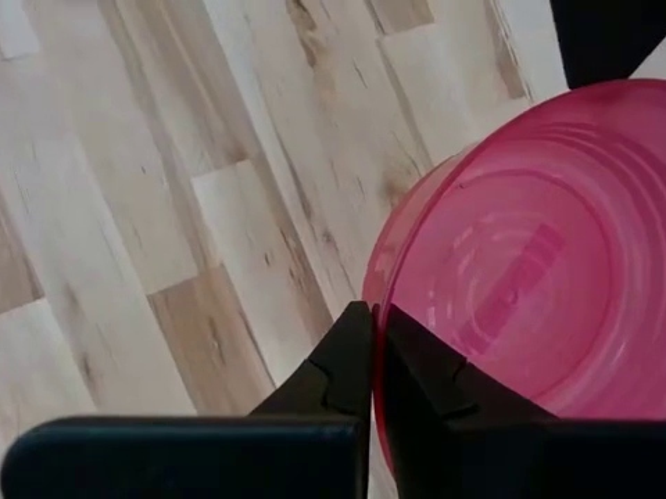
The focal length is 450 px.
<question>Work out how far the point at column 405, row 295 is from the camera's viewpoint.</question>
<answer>133 mm.</answer>
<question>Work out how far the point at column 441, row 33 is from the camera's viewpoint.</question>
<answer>286 mm.</answer>
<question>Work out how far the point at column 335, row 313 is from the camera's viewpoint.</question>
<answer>261 mm.</answer>
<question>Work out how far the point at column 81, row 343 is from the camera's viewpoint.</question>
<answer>231 mm.</answer>
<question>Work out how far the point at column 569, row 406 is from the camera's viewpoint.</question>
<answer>143 mm.</answer>
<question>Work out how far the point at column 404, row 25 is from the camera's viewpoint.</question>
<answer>281 mm.</answer>
